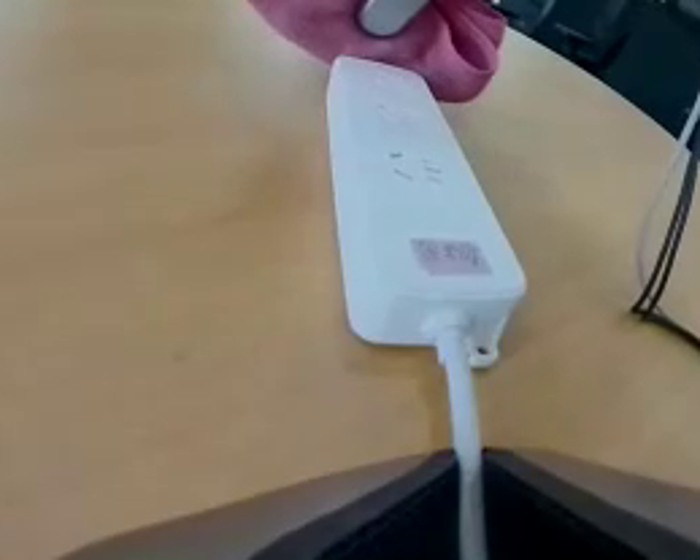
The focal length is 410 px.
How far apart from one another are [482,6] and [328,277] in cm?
17.9

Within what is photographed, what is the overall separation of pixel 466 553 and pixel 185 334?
0.324 feet

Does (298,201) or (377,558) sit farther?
(298,201)

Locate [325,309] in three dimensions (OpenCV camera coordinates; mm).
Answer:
(-8, 10, 138)

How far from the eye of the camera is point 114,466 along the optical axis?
0.306 feet

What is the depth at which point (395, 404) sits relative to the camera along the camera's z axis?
0.128 metres

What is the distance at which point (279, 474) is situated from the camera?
11.4cm

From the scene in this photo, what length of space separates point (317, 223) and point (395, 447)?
0.287 feet

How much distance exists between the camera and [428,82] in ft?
0.739

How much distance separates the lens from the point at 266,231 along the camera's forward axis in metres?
0.155

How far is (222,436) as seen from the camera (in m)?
0.104

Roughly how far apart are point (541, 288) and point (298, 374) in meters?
0.113

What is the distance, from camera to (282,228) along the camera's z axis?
157mm

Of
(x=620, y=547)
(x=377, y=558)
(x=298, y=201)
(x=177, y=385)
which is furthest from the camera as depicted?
(x=298, y=201)

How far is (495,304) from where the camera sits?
0.410ft

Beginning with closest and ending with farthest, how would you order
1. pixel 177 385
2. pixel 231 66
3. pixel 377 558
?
pixel 377 558
pixel 177 385
pixel 231 66

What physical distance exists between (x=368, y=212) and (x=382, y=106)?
69 mm

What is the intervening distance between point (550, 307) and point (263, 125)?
0.161 m

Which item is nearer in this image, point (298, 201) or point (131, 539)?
point (131, 539)

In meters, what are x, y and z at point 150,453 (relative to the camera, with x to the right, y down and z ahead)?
(-0.050, 0.041, 0.097)

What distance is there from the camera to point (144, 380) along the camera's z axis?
110mm

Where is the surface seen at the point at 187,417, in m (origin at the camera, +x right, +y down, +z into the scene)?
(-0.042, 0.035, 0.106)
